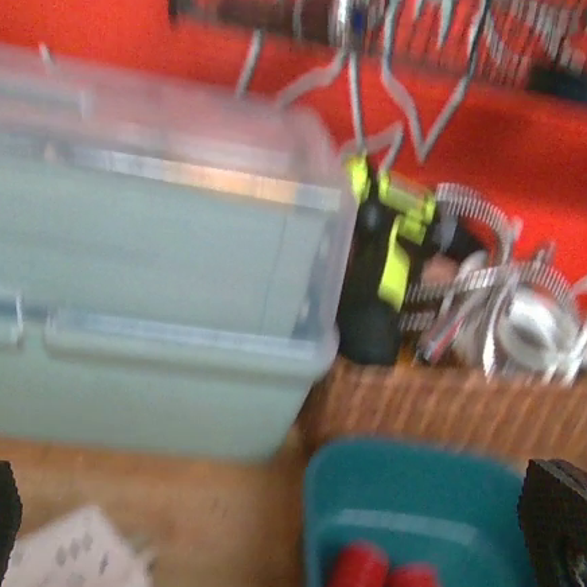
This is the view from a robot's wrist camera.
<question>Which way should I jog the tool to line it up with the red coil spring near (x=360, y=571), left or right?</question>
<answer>right</answer>
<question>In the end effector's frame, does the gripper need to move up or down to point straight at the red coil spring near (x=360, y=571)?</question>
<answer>down</answer>
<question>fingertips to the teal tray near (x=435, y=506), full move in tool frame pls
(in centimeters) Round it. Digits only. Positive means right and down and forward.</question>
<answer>[11, 20, 18]</answer>
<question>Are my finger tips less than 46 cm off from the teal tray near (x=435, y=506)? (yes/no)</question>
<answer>yes</answer>
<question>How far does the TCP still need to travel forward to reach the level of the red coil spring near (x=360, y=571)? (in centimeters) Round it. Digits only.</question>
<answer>12</answer>
